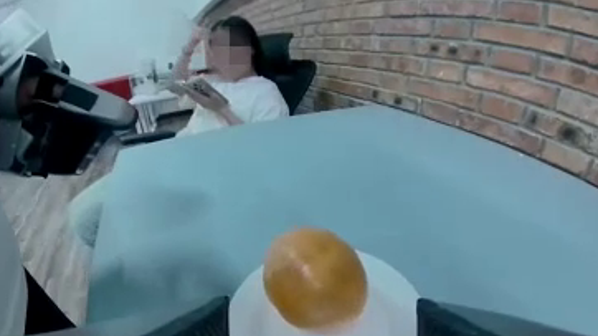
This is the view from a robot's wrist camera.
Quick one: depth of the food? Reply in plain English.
The distance between the lens and the food is 14.0cm.
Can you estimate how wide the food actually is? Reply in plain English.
The physical width of the food comes out to 6.5cm.
